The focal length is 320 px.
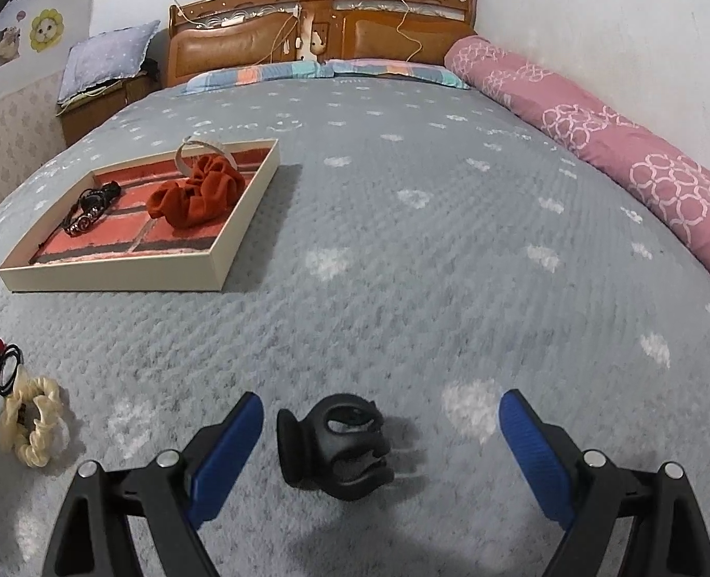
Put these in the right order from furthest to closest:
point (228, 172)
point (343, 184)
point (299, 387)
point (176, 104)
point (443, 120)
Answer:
point (176, 104), point (443, 120), point (343, 184), point (228, 172), point (299, 387)

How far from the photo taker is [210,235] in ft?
0.866

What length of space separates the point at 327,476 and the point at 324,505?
0.026m

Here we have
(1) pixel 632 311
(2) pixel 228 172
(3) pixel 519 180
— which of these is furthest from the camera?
(3) pixel 519 180

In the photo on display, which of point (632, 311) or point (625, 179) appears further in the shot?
point (625, 179)

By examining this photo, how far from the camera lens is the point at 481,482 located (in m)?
0.124

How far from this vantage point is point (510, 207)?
32.0 cm

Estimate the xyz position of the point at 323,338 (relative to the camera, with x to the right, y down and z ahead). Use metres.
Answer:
(-0.019, 0.030, 0.190)

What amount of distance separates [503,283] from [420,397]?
0.120m

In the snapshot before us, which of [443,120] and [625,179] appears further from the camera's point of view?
[443,120]

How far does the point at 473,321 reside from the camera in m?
0.200

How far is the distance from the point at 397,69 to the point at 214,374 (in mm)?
1461

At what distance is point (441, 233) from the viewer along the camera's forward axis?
272 mm

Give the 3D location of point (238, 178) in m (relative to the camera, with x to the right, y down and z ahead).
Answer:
(-0.120, -0.112, 0.298)

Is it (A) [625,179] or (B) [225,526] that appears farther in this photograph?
(A) [625,179]

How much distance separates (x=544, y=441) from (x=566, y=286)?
0.203m

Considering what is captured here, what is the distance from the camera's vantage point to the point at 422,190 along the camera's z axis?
33.5cm

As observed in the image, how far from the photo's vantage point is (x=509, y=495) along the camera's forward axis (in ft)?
0.382

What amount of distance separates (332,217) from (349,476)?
0.226 metres

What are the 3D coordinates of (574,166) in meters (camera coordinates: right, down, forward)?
(0.430, -0.251, 0.494)

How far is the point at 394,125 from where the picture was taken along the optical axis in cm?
54.8

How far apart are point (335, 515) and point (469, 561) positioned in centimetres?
6.4

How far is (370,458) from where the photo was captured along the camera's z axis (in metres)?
0.117
